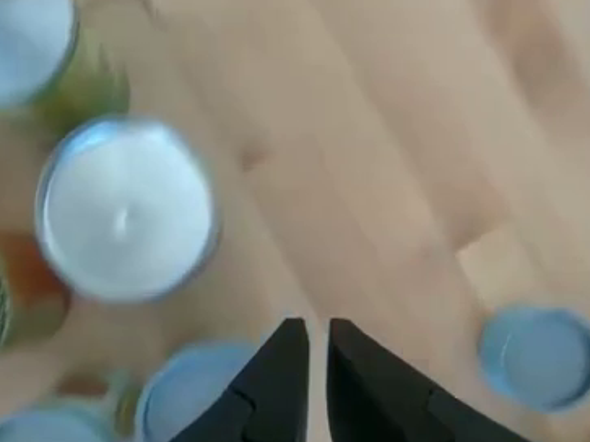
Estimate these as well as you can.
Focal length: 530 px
From where this photo was taken, how far away is the spot at [452, 251], in cm? A rough figure will do.

roughly 35 cm

How far off is the spot at [259, 428] from whoever took this picture, in cm? A rough figure will do.

roughly 6 cm

Can you tell how far the spot at [83, 169] is from the camera, in cm? A rough figure will do.

roughly 20 cm

Compute the depth of the spot at [345, 38] in camera coordinates. In cm, please. A rough figure will do.

roughly 36 cm

I want the one farther from the camera, the spot at [295, 356] or the spot at [293, 168].

the spot at [293, 168]

Give me the depth of the spot at [374, 65]. In cm, please. A rough figure will do.

roughly 36 cm

